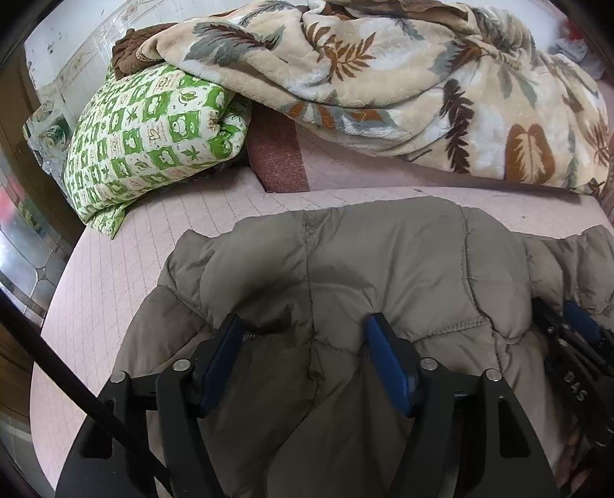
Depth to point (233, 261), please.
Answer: 5.2 inches
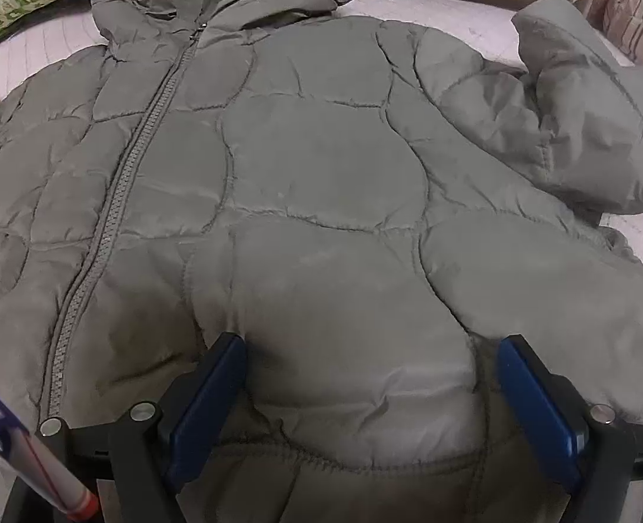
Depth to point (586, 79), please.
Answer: 5.3 inches
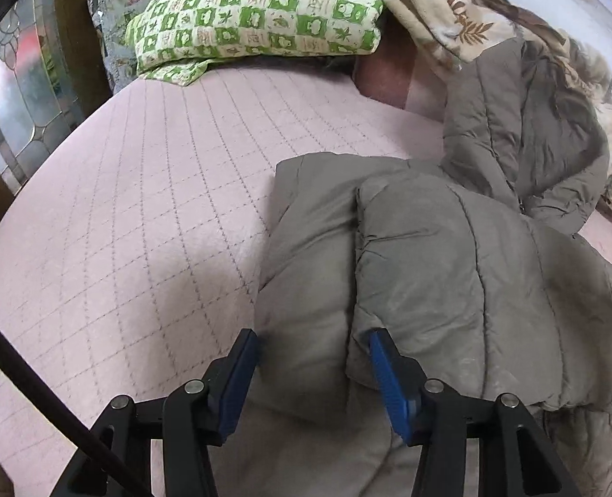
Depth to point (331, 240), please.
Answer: 5.7 inches
